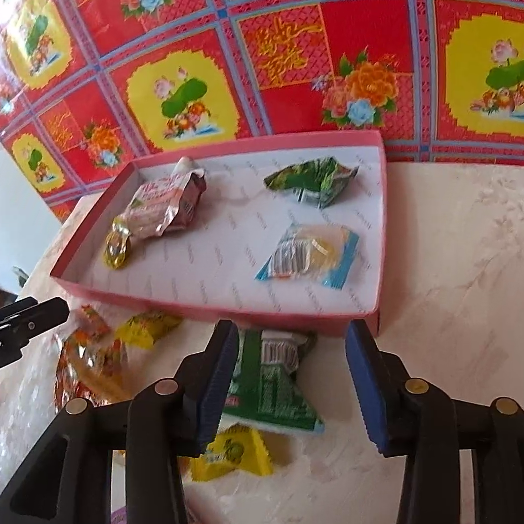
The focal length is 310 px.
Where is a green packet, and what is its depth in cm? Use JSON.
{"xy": [317, 182], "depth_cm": 22.0}
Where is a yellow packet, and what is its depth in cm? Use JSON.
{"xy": [142, 328], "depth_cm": 17.1}
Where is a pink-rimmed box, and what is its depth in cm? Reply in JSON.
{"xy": [198, 271], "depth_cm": 22.2}
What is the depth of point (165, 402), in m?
0.07
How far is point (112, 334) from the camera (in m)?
0.20
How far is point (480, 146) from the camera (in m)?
0.23
